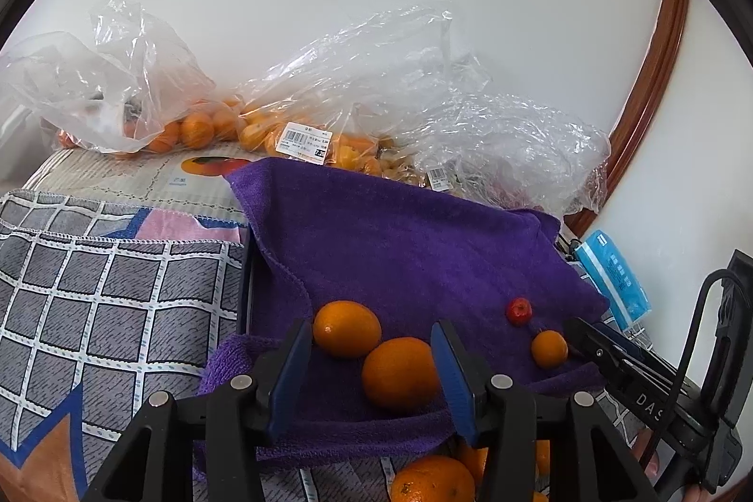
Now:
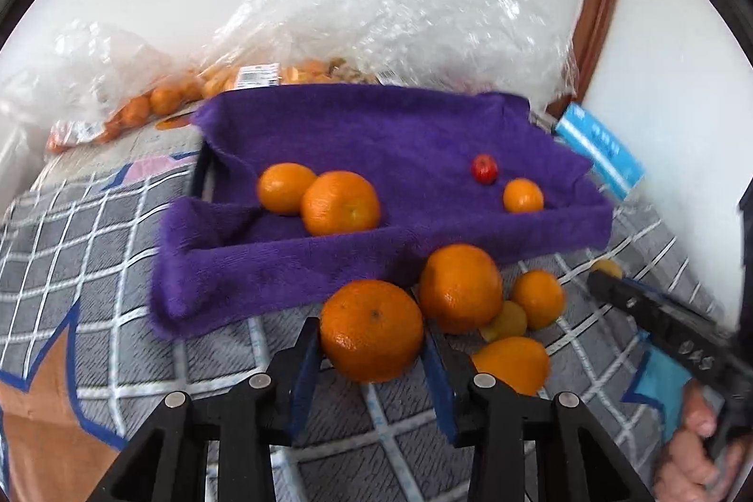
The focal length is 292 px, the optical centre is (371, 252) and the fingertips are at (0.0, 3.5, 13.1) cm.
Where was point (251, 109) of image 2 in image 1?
[299, 189]
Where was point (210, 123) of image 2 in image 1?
[256, 206]
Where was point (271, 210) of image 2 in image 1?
[324, 350]
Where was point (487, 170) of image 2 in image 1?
[522, 315]
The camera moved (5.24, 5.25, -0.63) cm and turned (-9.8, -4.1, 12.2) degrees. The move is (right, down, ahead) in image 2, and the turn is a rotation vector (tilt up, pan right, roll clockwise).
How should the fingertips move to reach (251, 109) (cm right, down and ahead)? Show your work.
Match in image 1: (299, 189)
Lens distortion: too large to triangulate
Depth by eye ≈ 22.5 cm
Right of the camera ≈ -10.8 cm
Down from the camera ≈ -12.9 cm
From the fingertips = (right, down, depth) − fingertips = (-10.8, -12.9, 22.5) − (0.0, 3.5, 13.1) = (-10.8, -16.4, 9.4) cm
Would the fingertips close on that exact spot? no
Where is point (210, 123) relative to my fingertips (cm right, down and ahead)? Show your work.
Match in image 1: (256, 206)
Lens distortion: too large to triangulate
Depth by eye ≈ 17.7 cm
Right of the camera ≈ -11.9 cm
Down from the camera ≈ -9.5 cm
From the fingertips = (right, down, depth) − fingertips = (-11.9, -9.5, 17.7) − (0.0, 3.5, 13.1) = (-11.9, -13.0, 4.6) cm
Would the fingertips close on that exact spot? no
